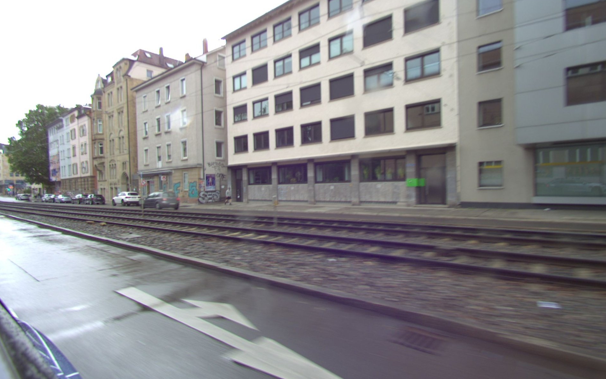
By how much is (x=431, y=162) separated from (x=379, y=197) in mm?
4763

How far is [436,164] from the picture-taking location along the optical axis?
2390cm

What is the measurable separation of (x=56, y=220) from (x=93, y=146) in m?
47.4

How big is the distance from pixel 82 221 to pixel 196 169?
1768 centimetres

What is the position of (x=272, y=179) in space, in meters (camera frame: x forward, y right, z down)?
(28.51, -2.69, -0.87)

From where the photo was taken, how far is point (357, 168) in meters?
22.9

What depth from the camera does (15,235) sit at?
1100 cm

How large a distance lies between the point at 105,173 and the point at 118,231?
46697 millimetres

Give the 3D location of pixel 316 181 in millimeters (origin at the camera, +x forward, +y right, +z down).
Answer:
(25558, 1104, -584)

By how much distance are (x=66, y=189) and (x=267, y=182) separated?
54.4 m

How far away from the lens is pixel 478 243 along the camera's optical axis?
817 centimetres

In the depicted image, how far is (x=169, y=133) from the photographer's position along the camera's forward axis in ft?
121

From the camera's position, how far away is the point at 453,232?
10060 millimetres

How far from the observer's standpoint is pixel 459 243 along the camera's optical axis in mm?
7956

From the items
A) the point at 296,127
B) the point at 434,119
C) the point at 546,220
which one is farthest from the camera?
the point at 296,127

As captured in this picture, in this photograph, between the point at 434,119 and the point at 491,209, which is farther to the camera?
the point at 434,119

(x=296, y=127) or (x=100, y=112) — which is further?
(x=100, y=112)

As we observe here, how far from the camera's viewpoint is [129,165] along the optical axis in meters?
44.3

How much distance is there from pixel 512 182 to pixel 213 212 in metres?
16.3

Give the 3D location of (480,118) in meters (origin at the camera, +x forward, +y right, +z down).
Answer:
(18.19, 10.06, -3.90)

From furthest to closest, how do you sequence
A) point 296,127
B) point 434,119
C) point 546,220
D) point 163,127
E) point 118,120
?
point 118,120, point 163,127, point 296,127, point 434,119, point 546,220

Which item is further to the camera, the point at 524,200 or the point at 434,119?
the point at 434,119

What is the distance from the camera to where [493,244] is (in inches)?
307
